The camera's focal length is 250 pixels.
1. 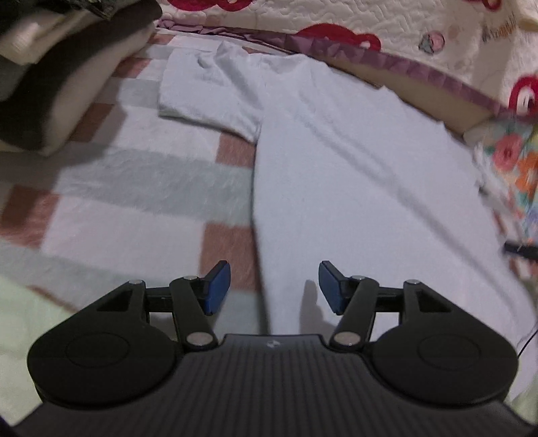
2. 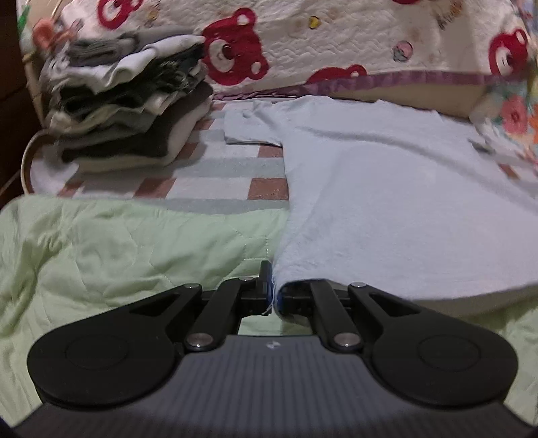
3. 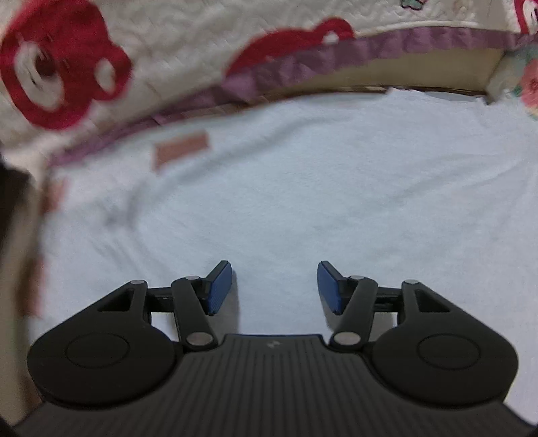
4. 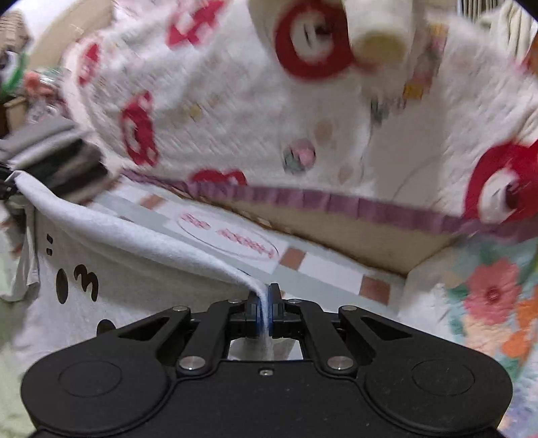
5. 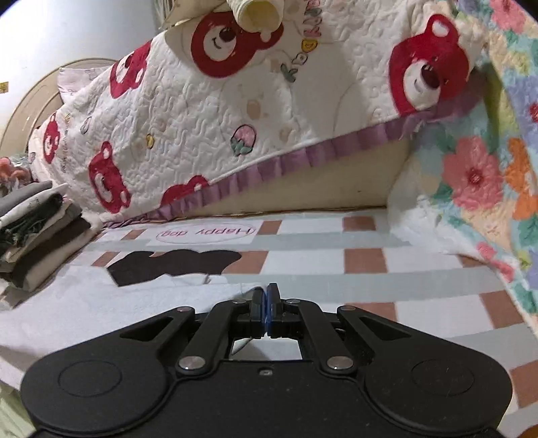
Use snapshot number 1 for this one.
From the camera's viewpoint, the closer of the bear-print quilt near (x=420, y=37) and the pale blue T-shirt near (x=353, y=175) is the pale blue T-shirt.
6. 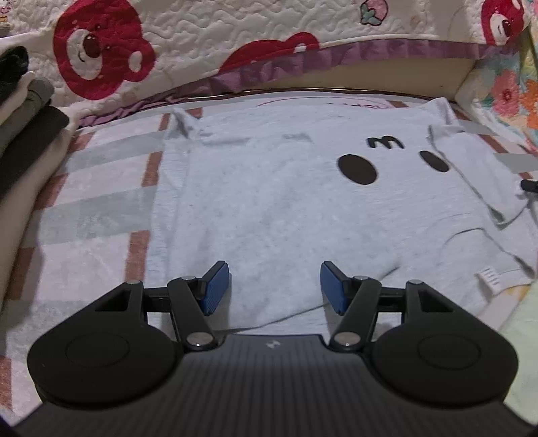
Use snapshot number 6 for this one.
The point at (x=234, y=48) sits 0.37 metres from the camera.
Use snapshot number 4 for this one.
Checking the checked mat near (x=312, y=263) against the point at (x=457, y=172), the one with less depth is the point at (x=457, y=172).
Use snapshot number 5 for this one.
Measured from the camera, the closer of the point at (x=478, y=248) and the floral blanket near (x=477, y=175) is the point at (x=478, y=248).
